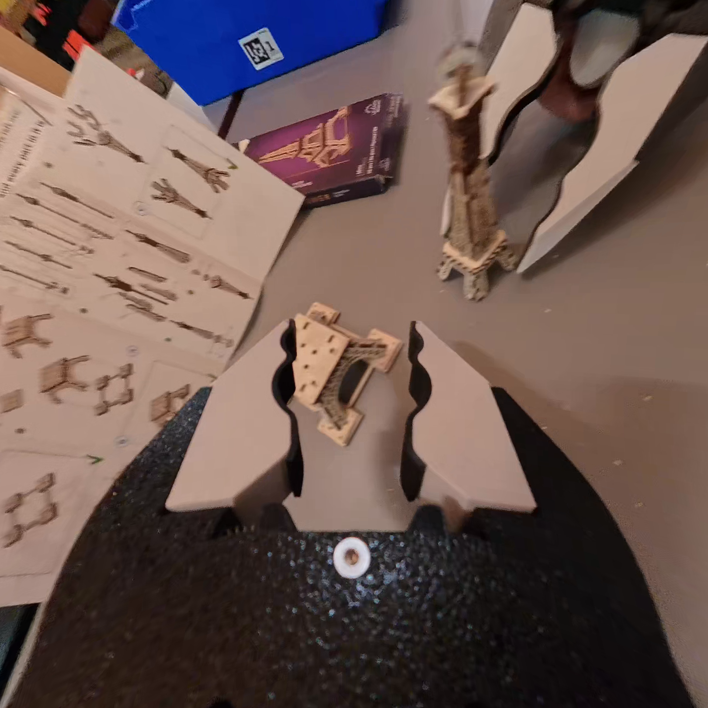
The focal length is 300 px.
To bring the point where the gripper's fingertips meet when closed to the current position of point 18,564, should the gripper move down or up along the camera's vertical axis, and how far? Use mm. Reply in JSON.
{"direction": "down", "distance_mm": 137}

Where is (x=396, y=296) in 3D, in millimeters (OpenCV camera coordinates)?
(32, -43, 223)

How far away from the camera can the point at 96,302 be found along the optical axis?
0.213 metres

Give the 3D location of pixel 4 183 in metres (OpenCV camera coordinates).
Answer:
(-0.239, -0.116, 0.203)

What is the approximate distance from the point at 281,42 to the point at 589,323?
1.370 feet

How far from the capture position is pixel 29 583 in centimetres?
17.3

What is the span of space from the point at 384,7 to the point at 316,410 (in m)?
0.431

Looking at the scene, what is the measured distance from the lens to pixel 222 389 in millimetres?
91

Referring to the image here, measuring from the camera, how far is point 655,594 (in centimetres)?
13.3

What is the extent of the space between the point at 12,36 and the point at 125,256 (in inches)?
6.58

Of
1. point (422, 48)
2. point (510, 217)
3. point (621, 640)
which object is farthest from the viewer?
point (422, 48)

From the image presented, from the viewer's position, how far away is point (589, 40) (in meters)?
0.147

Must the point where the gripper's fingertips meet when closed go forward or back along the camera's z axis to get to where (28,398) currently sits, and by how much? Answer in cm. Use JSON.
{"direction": "forward", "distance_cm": 4.0}

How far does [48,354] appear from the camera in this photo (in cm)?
19.9

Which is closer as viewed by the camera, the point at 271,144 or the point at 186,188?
the point at 186,188

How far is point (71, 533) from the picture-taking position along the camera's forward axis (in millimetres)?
192

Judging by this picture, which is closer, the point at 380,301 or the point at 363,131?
the point at 380,301

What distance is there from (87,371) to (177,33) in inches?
15.09

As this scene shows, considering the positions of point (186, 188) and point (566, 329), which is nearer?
point (566, 329)

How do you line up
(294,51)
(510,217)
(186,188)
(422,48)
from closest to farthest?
1. (510,217)
2. (186,188)
3. (422,48)
4. (294,51)

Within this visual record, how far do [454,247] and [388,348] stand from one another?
0.251 feet

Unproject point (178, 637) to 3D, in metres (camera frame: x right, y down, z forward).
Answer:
(-0.025, 0.040, 0.042)

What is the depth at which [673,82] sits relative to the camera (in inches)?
4.75

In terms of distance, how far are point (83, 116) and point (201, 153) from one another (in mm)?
73

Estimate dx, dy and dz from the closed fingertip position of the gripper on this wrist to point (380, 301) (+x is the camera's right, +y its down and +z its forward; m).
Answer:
(0.020, -0.026, 0.075)

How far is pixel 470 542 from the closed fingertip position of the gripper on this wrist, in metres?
0.113

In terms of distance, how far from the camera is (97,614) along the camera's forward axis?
0.047 m
